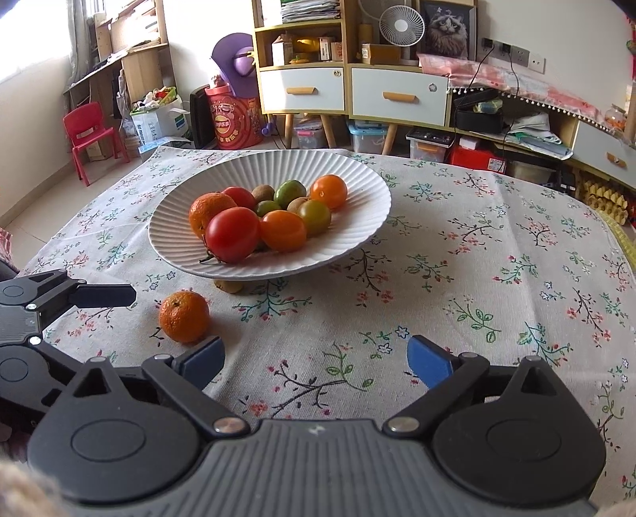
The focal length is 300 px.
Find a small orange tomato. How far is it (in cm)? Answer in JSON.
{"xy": [283, 232], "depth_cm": 20.8}
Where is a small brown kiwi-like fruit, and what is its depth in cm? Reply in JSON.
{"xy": [263, 193], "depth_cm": 27.2}
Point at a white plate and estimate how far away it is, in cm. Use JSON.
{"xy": [363, 214], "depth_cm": 23.2}
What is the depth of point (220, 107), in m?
1.213
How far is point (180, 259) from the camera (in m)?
0.192
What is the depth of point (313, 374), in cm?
16.7
